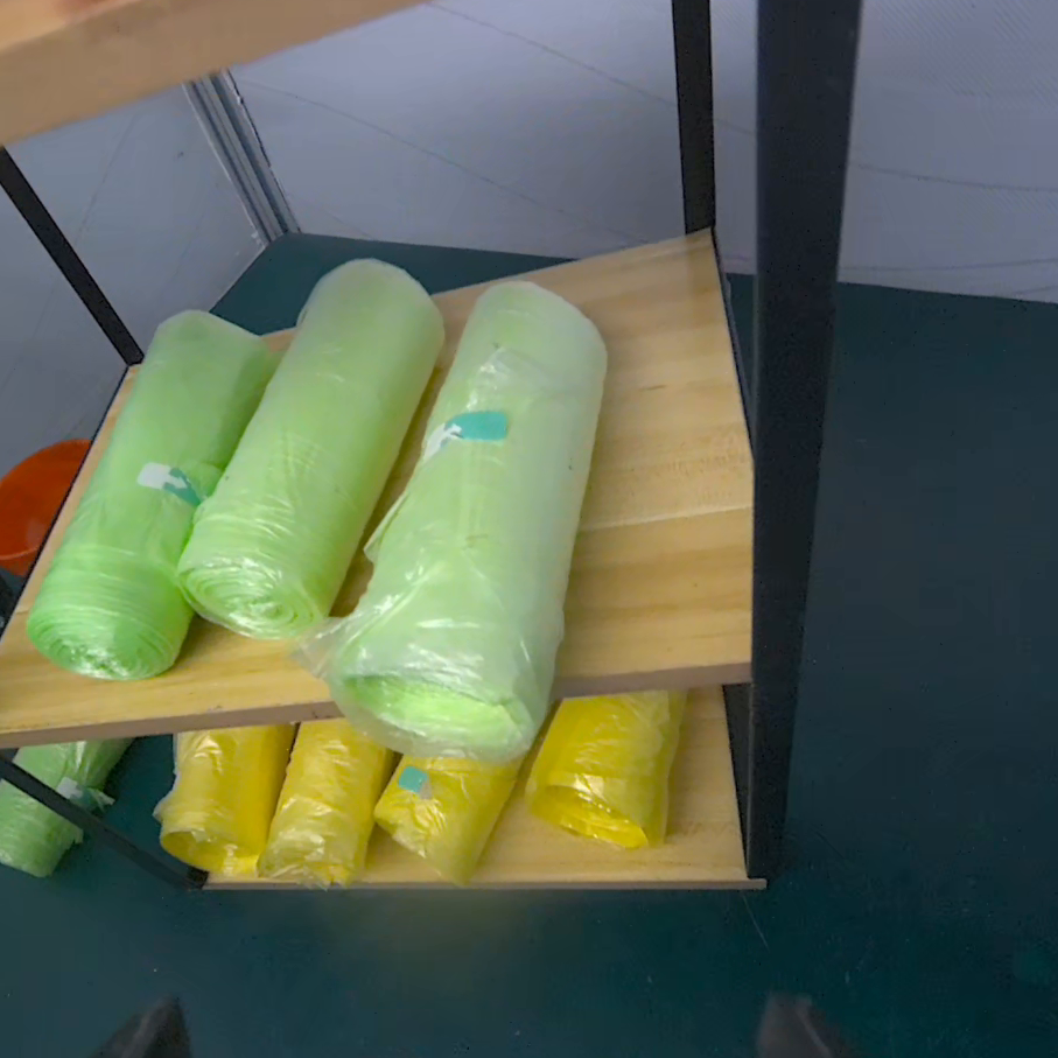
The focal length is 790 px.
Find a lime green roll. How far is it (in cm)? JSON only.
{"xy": [438, 667], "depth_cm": 19.6}
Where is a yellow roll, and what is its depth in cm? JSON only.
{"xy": [212, 813], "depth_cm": 38.8}
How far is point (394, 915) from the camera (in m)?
0.389
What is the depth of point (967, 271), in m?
0.506
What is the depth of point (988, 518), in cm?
41.8
